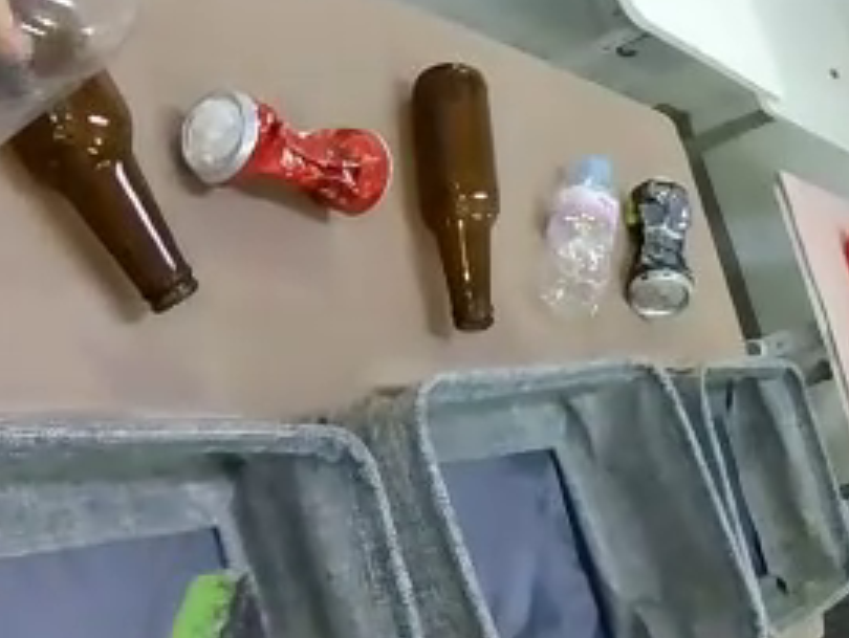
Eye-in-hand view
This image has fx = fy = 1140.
3D dist the brown bottle near <451, 99> to the red can near <234, 136>:
23.1 centimeters
the brown bottle near <451, 99> grasp width:
5.2 centimeters
estimated depth of the red can:
56.9 centimeters
distance camera to the brown bottle near <451, 99>:
77.2 centimeters
